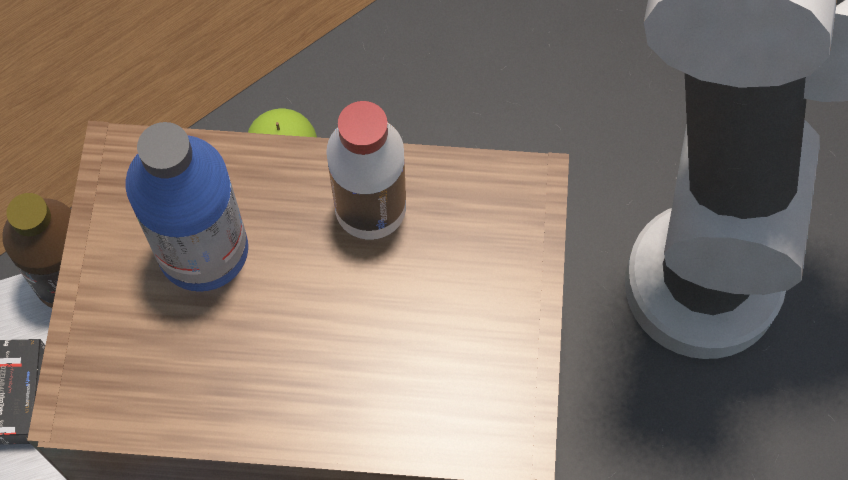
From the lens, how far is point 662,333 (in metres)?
1.15

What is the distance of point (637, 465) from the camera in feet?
3.74

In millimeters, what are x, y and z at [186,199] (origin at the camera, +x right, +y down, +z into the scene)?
(-140, -24, 853)

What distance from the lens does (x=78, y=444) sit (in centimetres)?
92.2

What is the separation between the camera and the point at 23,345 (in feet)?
3.77

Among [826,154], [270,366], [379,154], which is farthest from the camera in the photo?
[826,154]

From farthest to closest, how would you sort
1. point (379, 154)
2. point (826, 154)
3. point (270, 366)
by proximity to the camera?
1. point (826, 154)
2. point (270, 366)
3. point (379, 154)

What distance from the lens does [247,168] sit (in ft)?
3.27

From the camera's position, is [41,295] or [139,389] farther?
[41,295]

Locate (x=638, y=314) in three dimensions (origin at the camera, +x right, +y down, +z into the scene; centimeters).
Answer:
(17.4, 6.0, 117.0)

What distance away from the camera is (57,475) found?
1137mm

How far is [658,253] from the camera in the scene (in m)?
1.17

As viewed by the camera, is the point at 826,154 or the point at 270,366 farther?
the point at 826,154

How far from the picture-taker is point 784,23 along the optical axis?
2.402 ft

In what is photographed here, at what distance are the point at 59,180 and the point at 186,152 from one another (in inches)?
57.88

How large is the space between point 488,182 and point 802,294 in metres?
0.35

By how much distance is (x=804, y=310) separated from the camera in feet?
3.90

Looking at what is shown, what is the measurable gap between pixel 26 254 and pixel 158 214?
0.918 feet

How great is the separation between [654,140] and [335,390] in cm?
44.6

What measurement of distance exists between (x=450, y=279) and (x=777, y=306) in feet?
1.07

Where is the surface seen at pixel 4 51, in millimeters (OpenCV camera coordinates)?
(-675, -303, 2325)

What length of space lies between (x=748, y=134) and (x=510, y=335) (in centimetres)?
20.3

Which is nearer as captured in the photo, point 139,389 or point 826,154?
point 139,389
